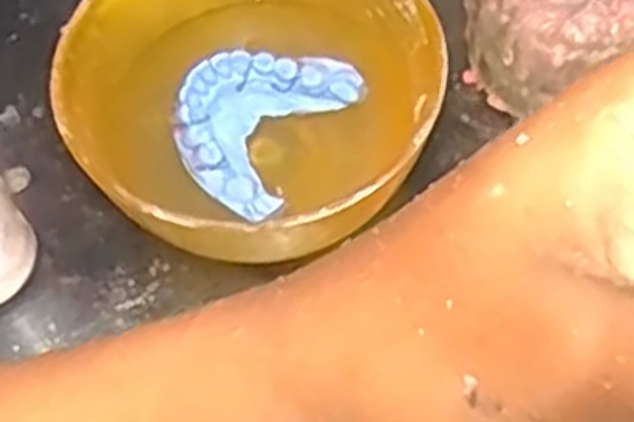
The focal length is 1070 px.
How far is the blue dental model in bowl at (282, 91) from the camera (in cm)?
33.6
